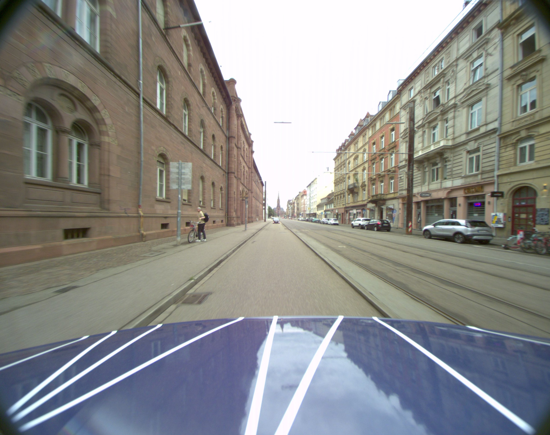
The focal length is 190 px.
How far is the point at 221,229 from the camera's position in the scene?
2037 centimetres

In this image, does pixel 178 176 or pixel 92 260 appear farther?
pixel 178 176

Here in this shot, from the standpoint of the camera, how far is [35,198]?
18.7ft

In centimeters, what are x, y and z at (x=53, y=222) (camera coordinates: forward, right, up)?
(586, -676, -8)

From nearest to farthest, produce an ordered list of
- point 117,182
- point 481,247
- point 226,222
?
point 117,182 < point 481,247 < point 226,222

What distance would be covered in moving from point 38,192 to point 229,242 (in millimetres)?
7472

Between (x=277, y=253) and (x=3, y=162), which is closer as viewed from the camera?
(x=3, y=162)

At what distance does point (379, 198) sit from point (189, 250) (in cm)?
2864

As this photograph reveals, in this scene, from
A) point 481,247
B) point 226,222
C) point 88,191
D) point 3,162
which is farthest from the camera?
point 226,222

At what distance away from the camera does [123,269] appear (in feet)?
17.8

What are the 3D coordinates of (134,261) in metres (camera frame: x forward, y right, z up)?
(6.27, -4.59, -1.37)

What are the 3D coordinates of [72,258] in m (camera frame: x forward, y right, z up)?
(6.32, -6.68, -1.28)

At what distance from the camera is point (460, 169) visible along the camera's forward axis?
17355 millimetres

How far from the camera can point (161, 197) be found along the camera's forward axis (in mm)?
12323

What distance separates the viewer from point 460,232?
12.4m

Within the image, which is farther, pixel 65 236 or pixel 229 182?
pixel 229 182

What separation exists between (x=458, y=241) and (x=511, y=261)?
5.73 m

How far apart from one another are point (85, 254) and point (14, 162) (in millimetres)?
3203

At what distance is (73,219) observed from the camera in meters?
6.41

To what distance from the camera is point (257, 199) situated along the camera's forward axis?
64.1 m

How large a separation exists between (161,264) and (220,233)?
35.1 feet

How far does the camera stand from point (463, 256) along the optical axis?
25.8 ft

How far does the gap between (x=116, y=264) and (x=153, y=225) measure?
512 cm
